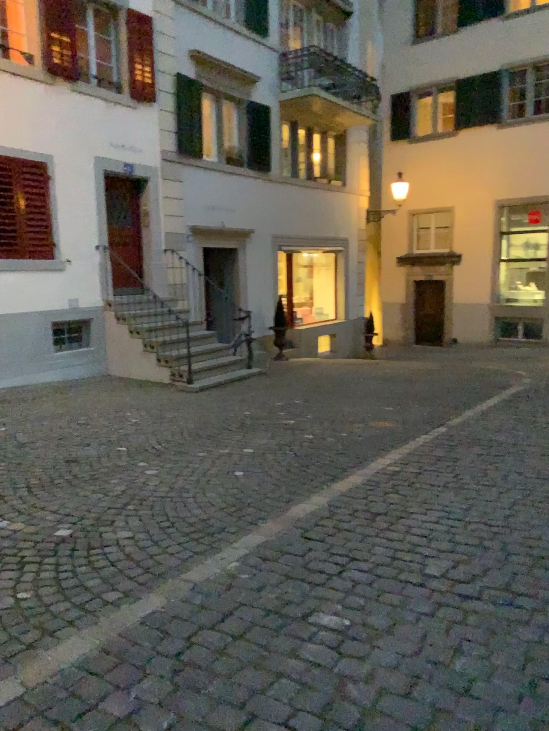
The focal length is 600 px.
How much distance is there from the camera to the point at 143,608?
2.73m

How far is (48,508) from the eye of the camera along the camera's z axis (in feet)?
13.1

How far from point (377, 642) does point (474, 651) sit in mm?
378

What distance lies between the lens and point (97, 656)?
2369 millimetres

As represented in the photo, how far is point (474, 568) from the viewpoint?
10.2ft

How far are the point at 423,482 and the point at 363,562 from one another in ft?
4.98

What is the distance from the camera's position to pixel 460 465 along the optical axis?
498cm

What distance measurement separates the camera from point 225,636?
98.3 inches

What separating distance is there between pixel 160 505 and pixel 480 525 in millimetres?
2080

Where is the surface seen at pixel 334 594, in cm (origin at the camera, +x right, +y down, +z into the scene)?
(29, 112, 286)

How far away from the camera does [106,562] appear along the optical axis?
3.20 metres

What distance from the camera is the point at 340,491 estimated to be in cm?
443

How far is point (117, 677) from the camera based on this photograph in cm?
224

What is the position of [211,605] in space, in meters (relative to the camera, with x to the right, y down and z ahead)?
(-0.28, 1.14, 2.76)

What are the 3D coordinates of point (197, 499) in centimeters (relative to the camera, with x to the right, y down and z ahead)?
(-54, 100, 425)
